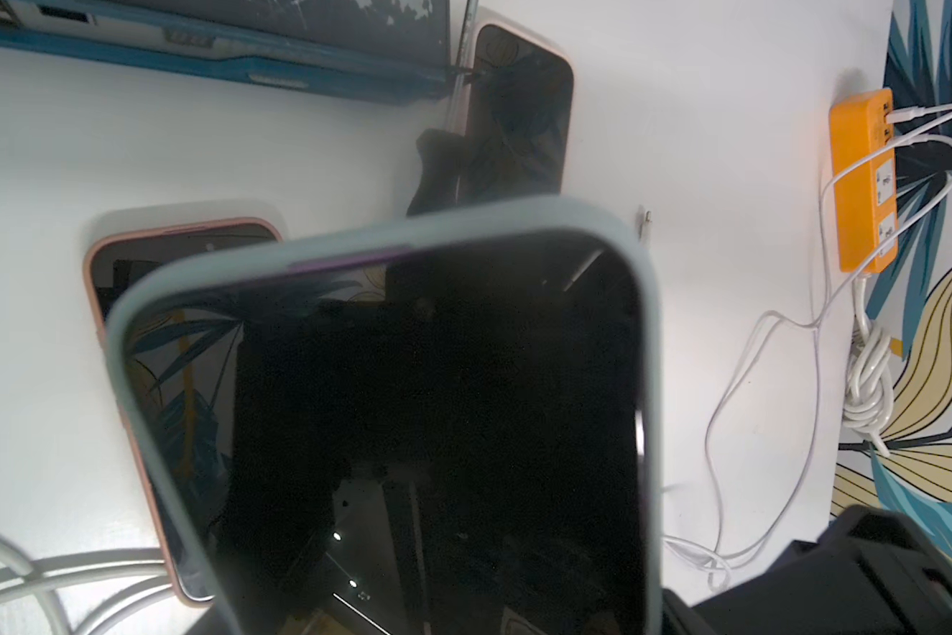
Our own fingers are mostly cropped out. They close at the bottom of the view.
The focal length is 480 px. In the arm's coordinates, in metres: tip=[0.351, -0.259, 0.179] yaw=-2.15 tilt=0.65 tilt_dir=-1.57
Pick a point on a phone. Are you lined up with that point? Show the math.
Phone: at (123, 257)
Where the gripper would land if it went straight down: (265, 410)
Gap right in the picture: about -0.051 m
Gap up in the picture: about 0.067 m
Picture right, in the arm's axes = (cos(yaw), sin(yaw)) = (cos(-2.15), sin(-2.15)) = (-0.547, -0.837)
Picture up, in the arm's axes = (-sin(yaw), cos(yaw)) = (0.837, -0.547)
Move = gap right * picture right + gap up * picture up = -0.051 * (-0.547, -0.837) + 0.067 * (0.837, -0.547) = (0.084, 0.006) m
Target = tip + move = (0.351, -0.259) + (0.084, 0.006) = (0.435, -0.253) m
Distance to move = sqrt(0.084^2 + 0.006^2) = 0.084 m
Lined up (within 0.02 m)? 0.084 >= 0.02, so no
